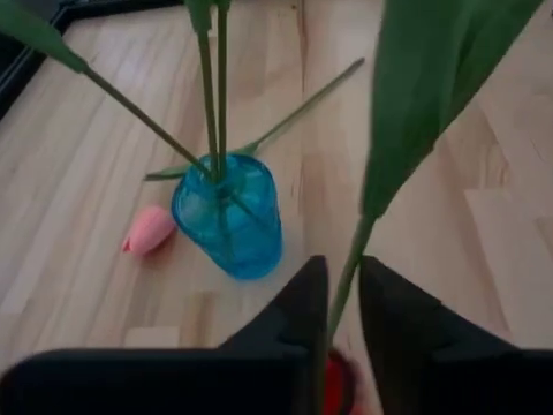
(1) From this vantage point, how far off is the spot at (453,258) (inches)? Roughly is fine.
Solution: Its depth is about 11 inches.
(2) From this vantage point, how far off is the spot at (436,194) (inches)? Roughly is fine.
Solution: Its depth is about 12 inches.
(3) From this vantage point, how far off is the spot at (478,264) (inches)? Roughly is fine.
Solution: Its depth is about 11 inches.
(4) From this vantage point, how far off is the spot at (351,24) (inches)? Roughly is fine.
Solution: Its depth is about 20 inches.
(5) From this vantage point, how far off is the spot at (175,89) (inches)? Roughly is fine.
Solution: Its depth is about 19 inches.
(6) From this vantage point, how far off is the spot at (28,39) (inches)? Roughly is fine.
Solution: Its depth is about 7 inches.
